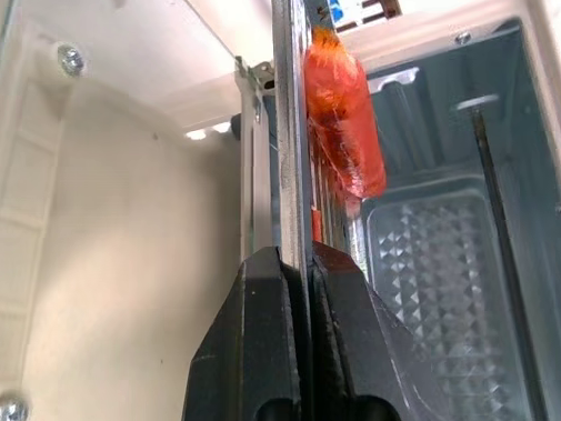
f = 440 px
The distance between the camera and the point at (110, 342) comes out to 18.0cm.
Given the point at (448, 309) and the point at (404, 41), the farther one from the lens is the point at (448, 309).
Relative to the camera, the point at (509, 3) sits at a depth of 23.0cm.
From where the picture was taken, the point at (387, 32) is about 25.5cm away.
